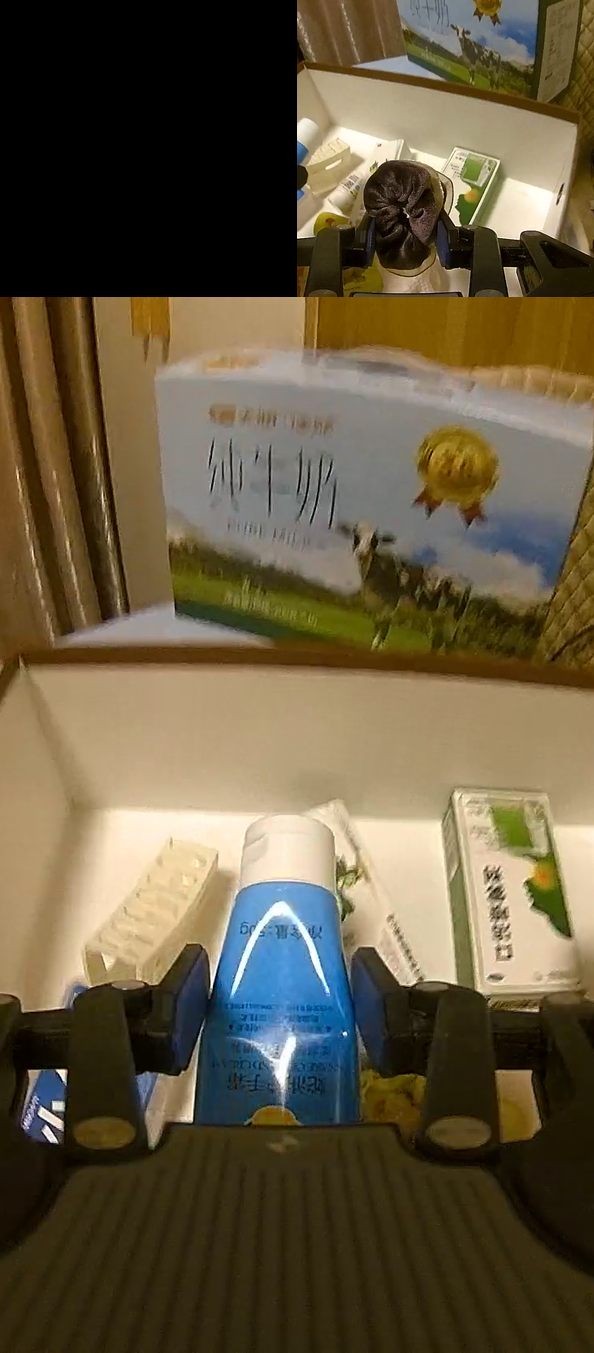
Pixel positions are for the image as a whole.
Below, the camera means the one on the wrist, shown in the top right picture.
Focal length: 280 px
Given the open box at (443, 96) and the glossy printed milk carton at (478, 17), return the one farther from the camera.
The glossy printed milk carton.

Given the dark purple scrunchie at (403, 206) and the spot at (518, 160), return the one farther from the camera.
The spot at (518, 160).

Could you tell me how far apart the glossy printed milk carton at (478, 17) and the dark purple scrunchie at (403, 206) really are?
28.9 centimeters.

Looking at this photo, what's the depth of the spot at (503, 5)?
28.9 centimeters.

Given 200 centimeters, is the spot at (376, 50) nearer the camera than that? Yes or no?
Yes.

